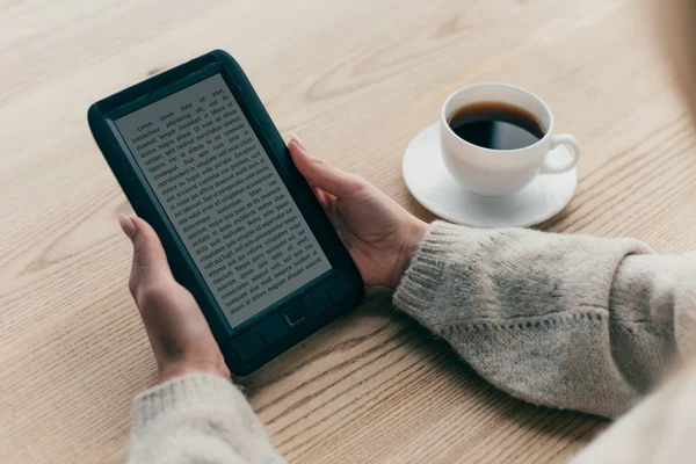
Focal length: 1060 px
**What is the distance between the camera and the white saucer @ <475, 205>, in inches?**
33.8 inches

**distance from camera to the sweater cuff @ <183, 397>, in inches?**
27.1 inches

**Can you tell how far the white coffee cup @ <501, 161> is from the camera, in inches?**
32.1 inches

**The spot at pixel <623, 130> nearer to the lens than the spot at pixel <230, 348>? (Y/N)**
N

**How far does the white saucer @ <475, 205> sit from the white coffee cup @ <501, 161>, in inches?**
2.2 inches

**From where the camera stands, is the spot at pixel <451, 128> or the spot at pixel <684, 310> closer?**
The spot at pixel <684, 310>

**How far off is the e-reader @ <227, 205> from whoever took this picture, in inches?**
30.0 inches

